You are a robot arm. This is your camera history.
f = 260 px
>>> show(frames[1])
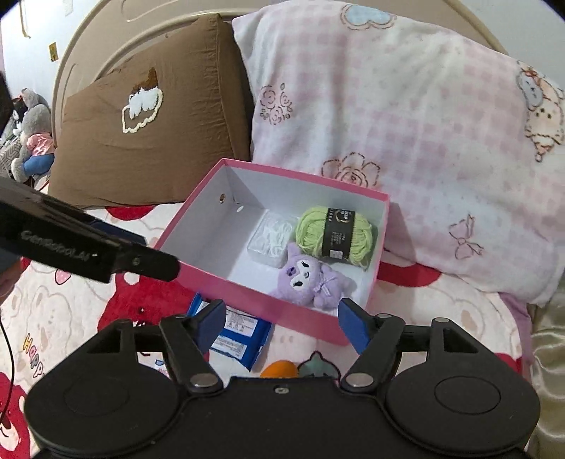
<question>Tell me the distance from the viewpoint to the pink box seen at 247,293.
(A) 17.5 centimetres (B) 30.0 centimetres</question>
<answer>(B)</answer>
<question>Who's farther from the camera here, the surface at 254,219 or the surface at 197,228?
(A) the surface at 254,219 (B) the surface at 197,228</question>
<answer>(A)</answer>
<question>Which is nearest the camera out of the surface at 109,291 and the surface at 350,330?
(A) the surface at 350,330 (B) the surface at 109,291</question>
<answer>(A)</answer>
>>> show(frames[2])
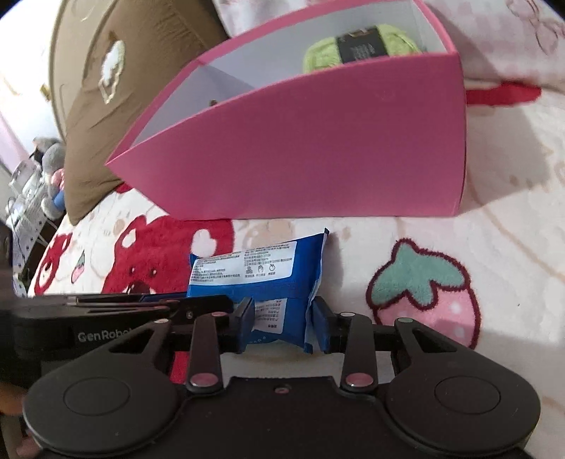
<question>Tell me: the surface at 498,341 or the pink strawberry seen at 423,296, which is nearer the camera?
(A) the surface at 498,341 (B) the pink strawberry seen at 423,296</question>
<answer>(A)</answer>
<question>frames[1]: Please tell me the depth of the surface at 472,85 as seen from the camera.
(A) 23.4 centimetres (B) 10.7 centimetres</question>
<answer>(A)</answer>
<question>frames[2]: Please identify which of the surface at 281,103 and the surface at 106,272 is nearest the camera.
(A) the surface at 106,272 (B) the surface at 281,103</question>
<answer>(B)</answer>
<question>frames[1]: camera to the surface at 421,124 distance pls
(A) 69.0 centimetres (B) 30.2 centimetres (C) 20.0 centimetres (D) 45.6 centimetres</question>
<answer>(B)</answer>
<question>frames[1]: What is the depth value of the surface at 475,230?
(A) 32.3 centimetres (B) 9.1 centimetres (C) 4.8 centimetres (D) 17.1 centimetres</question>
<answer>(A)</answer>
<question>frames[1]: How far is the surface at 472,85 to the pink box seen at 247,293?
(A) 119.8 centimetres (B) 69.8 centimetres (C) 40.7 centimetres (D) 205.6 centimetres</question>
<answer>(C)</answer>
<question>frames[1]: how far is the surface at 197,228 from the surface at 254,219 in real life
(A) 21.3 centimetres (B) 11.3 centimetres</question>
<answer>(B)</answer>
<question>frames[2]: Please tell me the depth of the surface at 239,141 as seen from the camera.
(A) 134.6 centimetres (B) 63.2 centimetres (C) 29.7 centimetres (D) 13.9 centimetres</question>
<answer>(D)</answer>
